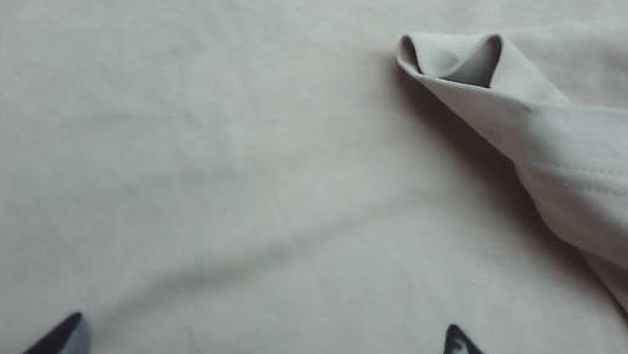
How far must I translate sideways so my jaws align with the cloth at [185, 150]?
(1) left 4.5 cm (2) right 4.5 cm
(1)
How far does the arm still need to advance before the fingertips are even with the cloth at [185, 150]?
(1) 18.3 cm (2) 11.3 cm
(2)
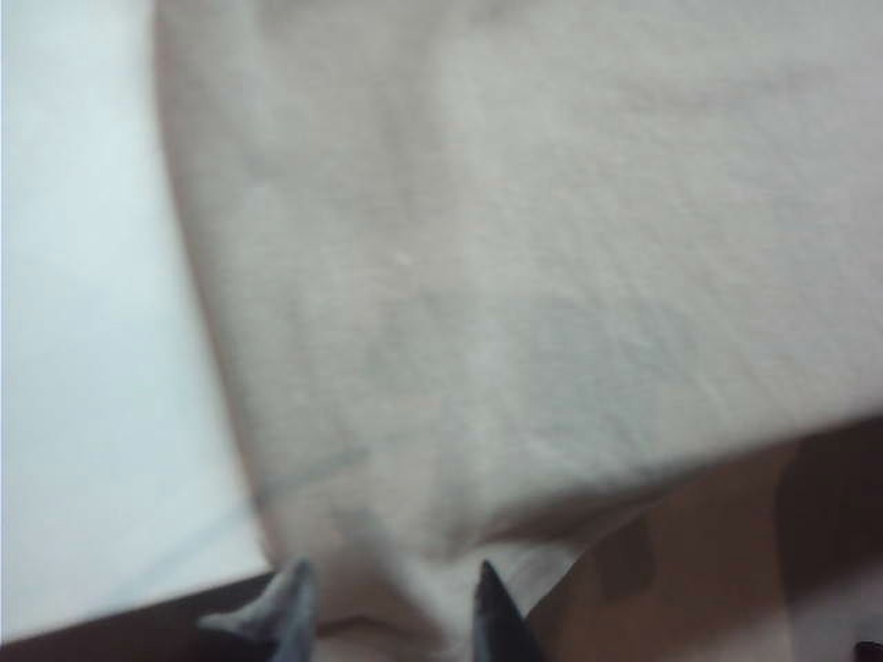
How far must I translate sideways so my jaws align with the cloth at [538, 258]?
(1) right 3.3 cm (2) left 3.3 cm
(1)
How far does the arm still need to advance before the fingertips are even with the cloth at [538, 258]?
(1) 40.6 cm (2) 20.9 cm (3) 10.8 cm (4) 5.5 cm
(3)
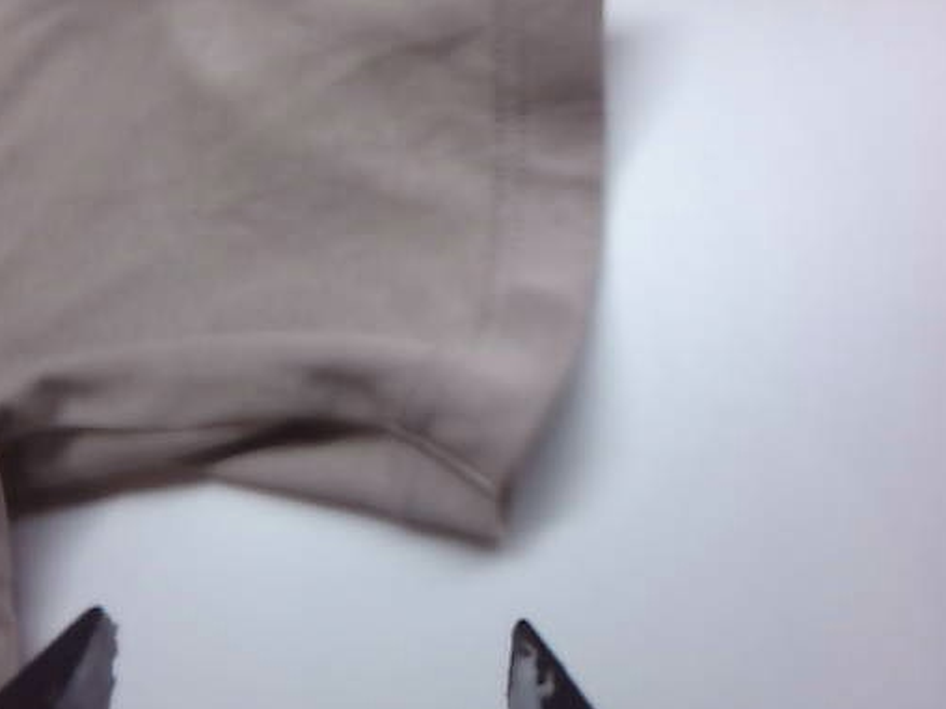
How far must I translate sideways so my jaws align with the cloth at [224, 205]?
(1) left 3.9 cm (2) right 3.9 cm
(1)
How far does the arm still need to advance before the fingertips are even with the cloth at [224, 205]?
(1) 6.8 cm (2) 14.9 cm (3) 22.1 cm (4) 10.1 cm
(2)
